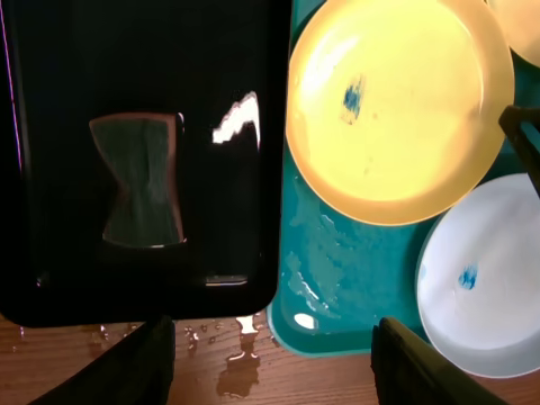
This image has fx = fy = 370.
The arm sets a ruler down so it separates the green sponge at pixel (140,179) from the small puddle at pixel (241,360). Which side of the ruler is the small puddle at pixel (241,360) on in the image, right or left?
Right.
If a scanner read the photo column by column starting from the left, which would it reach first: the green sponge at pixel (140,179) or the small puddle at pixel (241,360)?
The green sponge.
